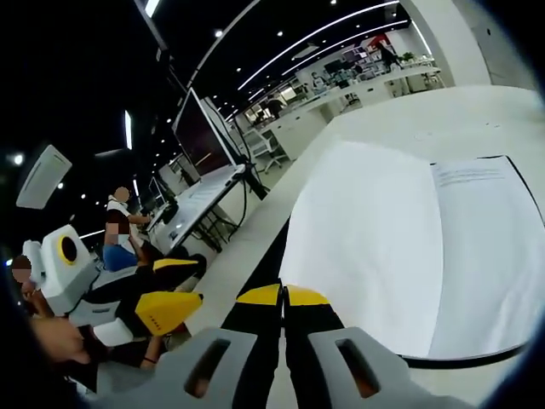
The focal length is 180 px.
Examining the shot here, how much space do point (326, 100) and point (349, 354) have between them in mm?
2712

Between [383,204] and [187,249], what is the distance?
5.485 ft

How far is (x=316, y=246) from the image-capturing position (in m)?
0.27

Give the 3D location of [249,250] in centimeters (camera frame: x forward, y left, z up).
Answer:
(38.2, 6.6, -9.1)

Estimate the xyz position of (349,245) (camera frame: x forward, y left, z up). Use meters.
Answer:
(0.234, -0.097, -0.052)

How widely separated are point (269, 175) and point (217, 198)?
2.85 m

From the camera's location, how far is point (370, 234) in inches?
8.89

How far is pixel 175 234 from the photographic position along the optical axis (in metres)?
0.36

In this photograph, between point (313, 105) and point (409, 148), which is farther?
point (313, 105)

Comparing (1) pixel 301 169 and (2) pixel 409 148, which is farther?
(1) pixel 301 169

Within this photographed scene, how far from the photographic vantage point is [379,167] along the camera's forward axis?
1.068 feet

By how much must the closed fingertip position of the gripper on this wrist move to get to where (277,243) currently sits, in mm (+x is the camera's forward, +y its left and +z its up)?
(220, 9, -6)

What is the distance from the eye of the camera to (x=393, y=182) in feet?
0.87

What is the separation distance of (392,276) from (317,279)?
0.324ft

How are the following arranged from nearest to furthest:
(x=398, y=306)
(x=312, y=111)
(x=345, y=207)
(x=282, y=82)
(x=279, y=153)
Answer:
(x=398, y=306) < (x=345, y=207) < (x=312, y=111) < (x=279, y=153) < (x=282, y=82)

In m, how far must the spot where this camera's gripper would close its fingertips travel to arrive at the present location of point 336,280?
0.11

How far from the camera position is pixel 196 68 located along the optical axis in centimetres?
242.6

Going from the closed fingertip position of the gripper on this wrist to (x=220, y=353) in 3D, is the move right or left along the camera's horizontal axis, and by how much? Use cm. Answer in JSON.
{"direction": "left", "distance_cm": 2.7}

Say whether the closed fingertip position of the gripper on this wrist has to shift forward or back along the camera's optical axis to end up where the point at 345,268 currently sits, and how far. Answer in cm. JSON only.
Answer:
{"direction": "forward", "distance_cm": 8.4}

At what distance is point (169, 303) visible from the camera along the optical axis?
0.298 ft

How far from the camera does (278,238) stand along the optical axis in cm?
35.4

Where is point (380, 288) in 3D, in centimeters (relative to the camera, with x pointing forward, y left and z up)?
(15.8, -10.8, -8.6)

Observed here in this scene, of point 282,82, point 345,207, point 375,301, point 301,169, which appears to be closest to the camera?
point 375,301

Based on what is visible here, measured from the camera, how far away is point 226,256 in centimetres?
41.9

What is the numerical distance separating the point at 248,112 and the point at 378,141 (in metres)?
5.52

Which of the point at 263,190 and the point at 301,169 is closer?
the point at 301,169

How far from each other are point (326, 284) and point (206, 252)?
1687 millimetres
